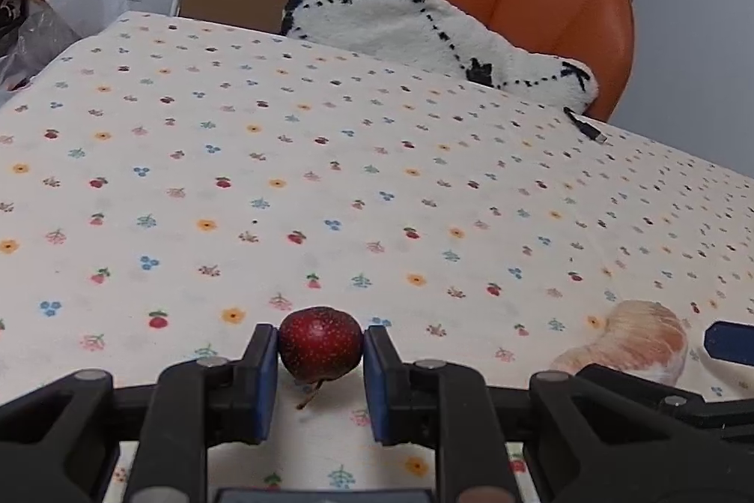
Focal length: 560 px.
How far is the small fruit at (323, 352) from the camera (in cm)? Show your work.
Physical span ≈ 2.1 cm
Edge pixels: (308, 308), (333, 380)
Span in the image = sqrt((333 - 308)^2 + (380 - 308)^2) = 76 px
Depth = focal length * physical span / span in the image = 560 * 2.1 / 76 = 15.5 cm
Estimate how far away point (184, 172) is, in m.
0.247
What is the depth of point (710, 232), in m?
0.349
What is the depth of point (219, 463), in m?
0.142
